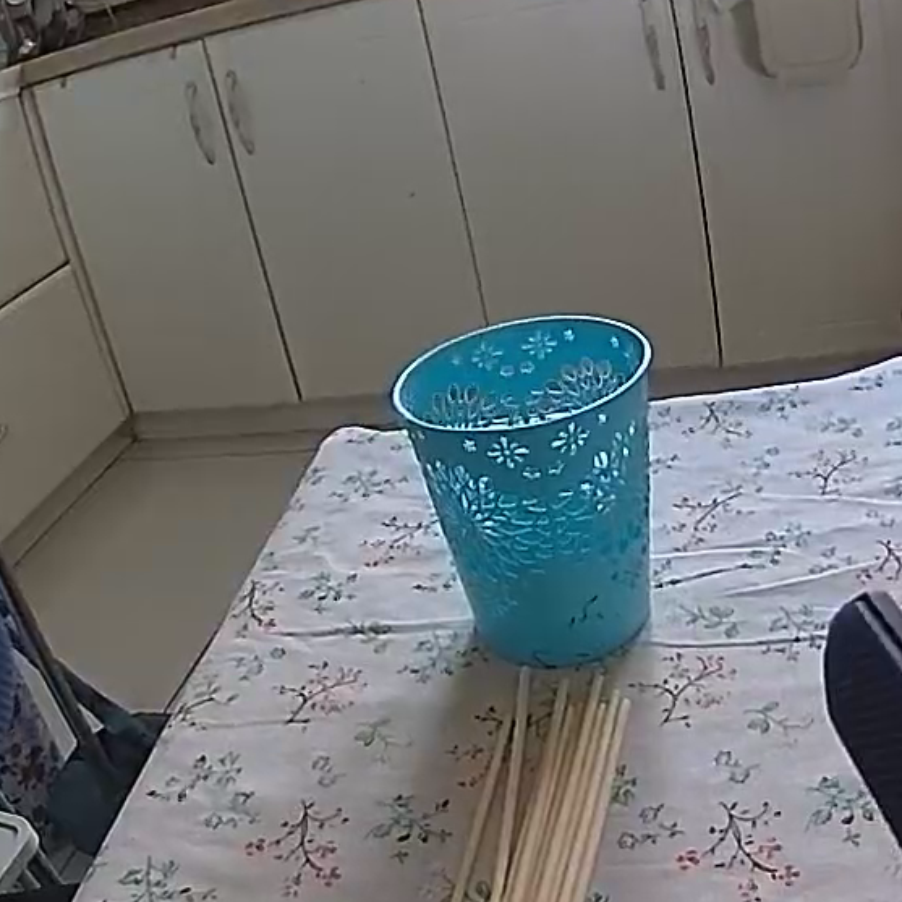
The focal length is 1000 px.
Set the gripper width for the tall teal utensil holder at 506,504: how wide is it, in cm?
11.1 cm.
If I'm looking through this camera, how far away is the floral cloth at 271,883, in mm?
406 mm.
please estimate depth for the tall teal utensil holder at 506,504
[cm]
47.2 cm.
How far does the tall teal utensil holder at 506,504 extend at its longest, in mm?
192 mm.
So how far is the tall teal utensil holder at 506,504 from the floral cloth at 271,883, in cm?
21.4 cm.
